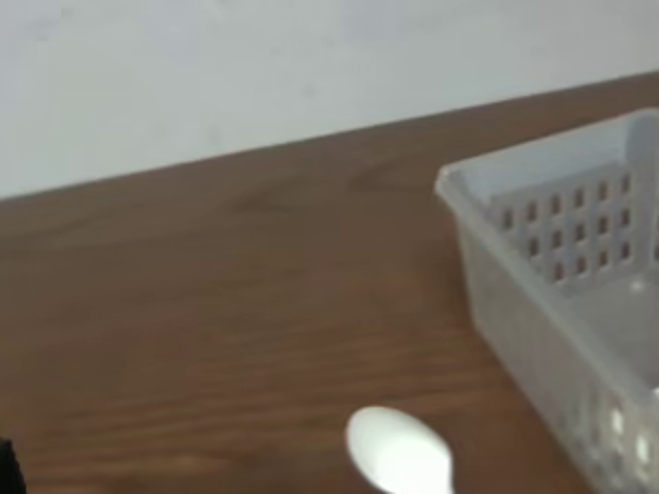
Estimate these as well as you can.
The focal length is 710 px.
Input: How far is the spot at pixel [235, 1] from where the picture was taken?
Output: 0.544 m
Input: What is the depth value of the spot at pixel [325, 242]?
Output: 0.474 m
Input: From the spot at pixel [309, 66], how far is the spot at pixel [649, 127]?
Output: 0.304 m
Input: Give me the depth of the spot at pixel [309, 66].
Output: 0.578 m
